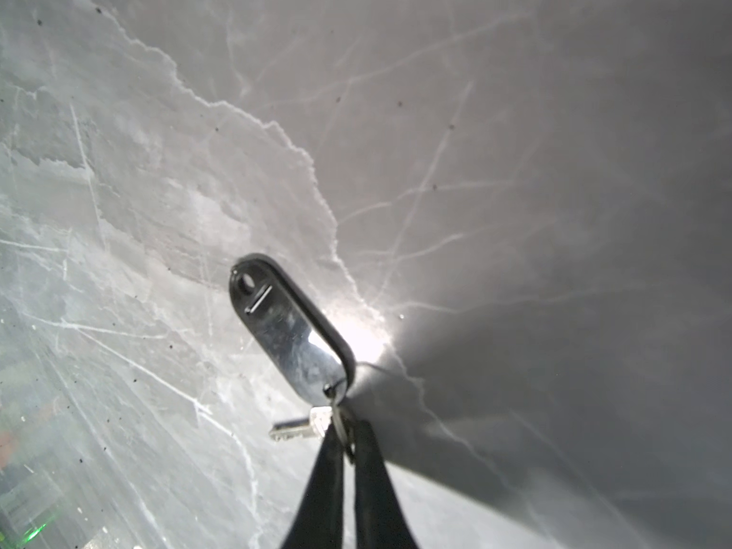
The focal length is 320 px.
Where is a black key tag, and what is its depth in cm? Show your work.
Location: (298, 339)
Edge pixels: (238, 260), (343, 396)
Apparent span = √((343 - 238)² + (396 - 260)²) = 172 px
True span ≈ 5.0 cm
Depth = focal length · true span / apparent span = 320 · 5.0 / 172 = 9.3 cm
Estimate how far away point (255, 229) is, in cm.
9.5
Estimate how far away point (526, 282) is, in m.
0.068
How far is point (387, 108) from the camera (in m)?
0.072
